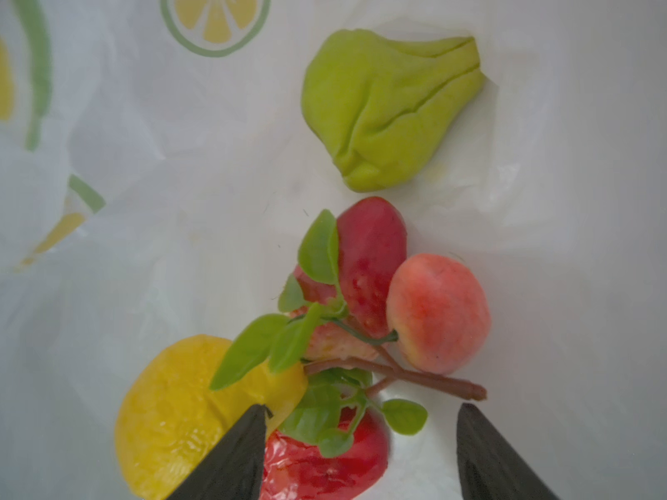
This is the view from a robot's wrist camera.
Give the depth of the glossy red plastic strawberry at <325, 467> relative to the camera. Measure in meters.
0.119 metres
Estimate how far from the lens the thin brown plastic twig at <425, 376> is. Measure in meters.
0.107 metres
What is the depth value of the fake fruits at <358, 338>? Measure in meters.
0.113 metres
how far away is the lumpy green plastic fruit at <389, 113> from the camera in this shot
Measure in meters.
0.124 metres
Is the glossy yellow plastic fruit at <169, 411> nearer the camera than the point at <384, 141>, or is it the reverse?
the glossy yellow plastic fruit at <169, 411>
